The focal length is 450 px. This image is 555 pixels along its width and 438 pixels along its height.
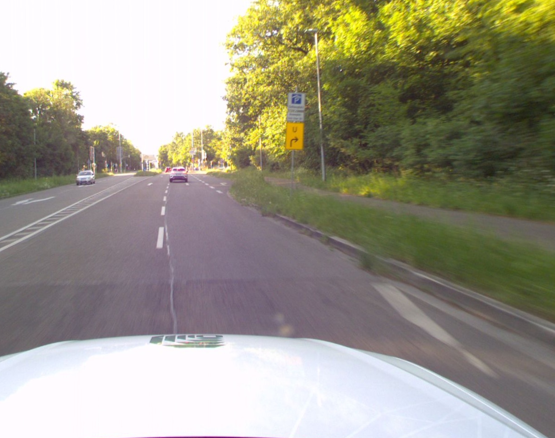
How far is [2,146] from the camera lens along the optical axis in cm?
3801

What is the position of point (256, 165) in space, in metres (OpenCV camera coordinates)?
(-3.46, -7.91, 66.62)

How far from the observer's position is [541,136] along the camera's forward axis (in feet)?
37.8

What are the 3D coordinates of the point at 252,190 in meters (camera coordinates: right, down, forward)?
(-1.19, -1.23, 19.20)

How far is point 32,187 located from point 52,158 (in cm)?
3218

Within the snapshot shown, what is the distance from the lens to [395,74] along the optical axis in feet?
75.5

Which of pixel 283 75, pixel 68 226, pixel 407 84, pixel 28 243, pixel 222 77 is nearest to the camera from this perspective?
pixel 28 243

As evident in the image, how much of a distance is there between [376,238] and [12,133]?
1717 inches

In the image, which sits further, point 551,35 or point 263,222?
point 551,35

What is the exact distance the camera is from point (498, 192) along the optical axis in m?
11.7

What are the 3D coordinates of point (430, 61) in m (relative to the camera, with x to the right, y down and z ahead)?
(7.42, -7.94, 23.99)

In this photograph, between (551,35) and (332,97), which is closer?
(551,35)

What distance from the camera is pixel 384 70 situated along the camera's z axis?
23.0m

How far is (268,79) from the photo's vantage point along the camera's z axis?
1264 inches

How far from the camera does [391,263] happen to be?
23.1 feet

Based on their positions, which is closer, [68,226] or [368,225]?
[368,225]

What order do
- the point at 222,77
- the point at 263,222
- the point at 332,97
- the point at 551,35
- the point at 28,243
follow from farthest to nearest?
the point at 222,77, the point at 332,97, the point at 551,35, the point at 263,222, the point at 28,243

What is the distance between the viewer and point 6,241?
8.29 meters

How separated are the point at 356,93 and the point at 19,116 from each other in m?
36.0

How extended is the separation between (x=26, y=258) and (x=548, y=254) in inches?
273

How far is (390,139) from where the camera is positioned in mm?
19306

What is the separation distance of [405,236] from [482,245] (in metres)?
1.01

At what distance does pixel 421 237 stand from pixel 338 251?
1828mm
